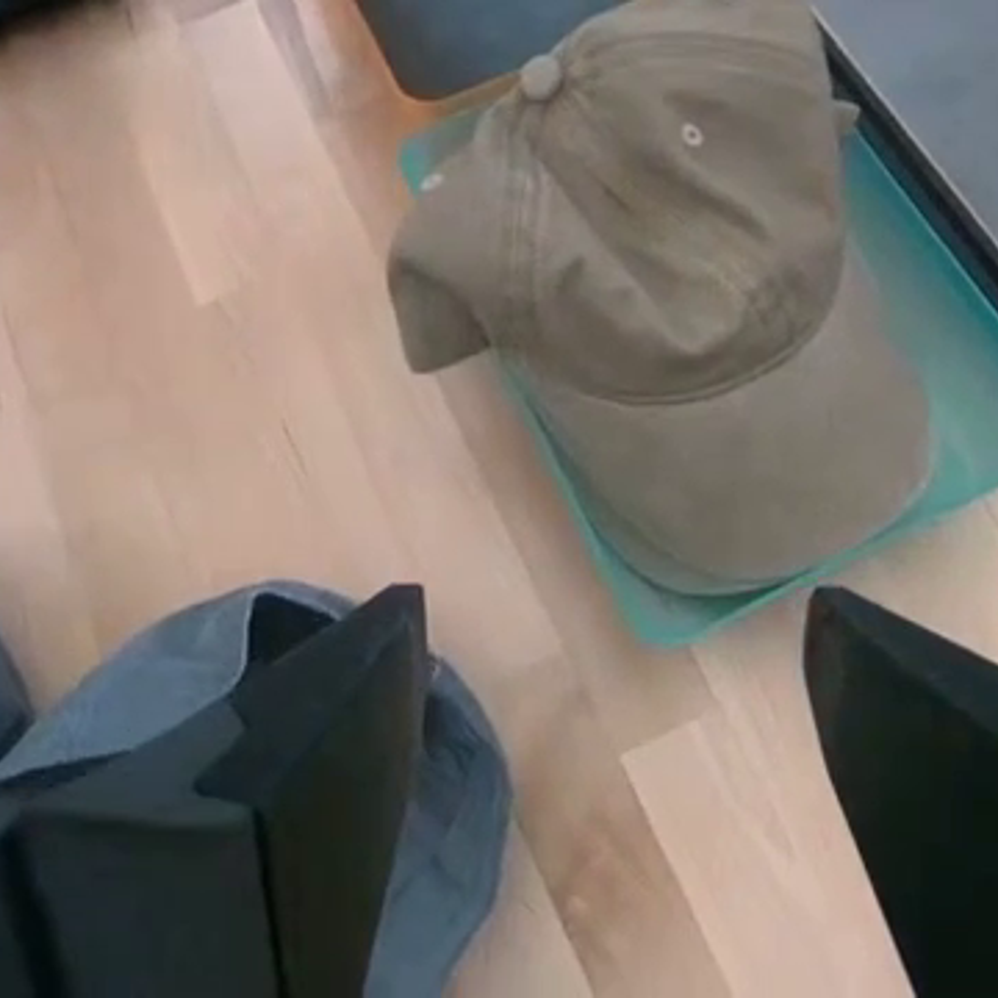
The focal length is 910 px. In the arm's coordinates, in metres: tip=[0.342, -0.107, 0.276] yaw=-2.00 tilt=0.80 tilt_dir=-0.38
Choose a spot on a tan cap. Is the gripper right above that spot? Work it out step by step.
Tan cap: pixel (683, 278)
Where the gripper would land: (592, 838)
Error right in the picture ≈ 0.035 m
Error up in the picture ≈ 0.170 m
Picture right, in the arm's axes = (cos(yaw), sin(yaw)) = (cos(-2.00), sin(-2.00)) = (-0.416, -0.909)
Picture up, in the arm's axes = (-sin(yaw), cos(yaw)) = (0.909, -0.416)
Move = error right × picture right + error up × picture up = 0.035 × (-0.416, -0.909) + 0.170 × (0.909, -0.416) = (0.140, -0.103) m
Goal = tip + move = (0.342, -0.107) + (0.140, -0.103) = (0.482, -0.210) m
Length of the move = √(0.140² + (-0.103)²) = 0.174 m
Lined up (within 0.02 m)? 0.174 ≥ 0.02, so no
